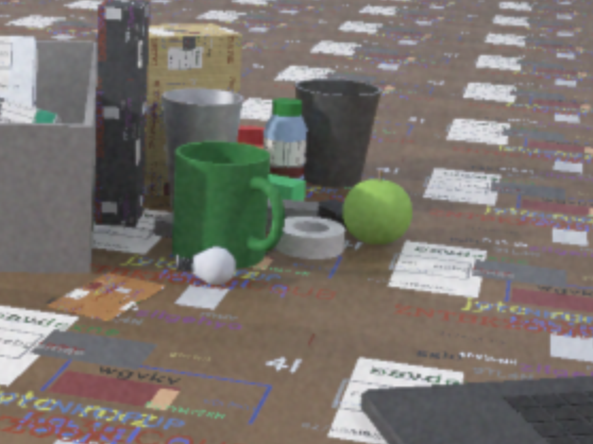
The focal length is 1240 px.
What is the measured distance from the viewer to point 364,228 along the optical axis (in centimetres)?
107.4

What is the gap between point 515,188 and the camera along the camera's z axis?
1.315m

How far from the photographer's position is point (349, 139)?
1252 millimetres

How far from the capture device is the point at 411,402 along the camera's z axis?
763mm

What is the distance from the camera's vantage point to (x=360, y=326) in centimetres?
91.1

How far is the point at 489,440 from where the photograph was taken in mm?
722

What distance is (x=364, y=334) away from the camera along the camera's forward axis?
0.896 metres

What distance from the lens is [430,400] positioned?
0.768 metres

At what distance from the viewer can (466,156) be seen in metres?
1.438
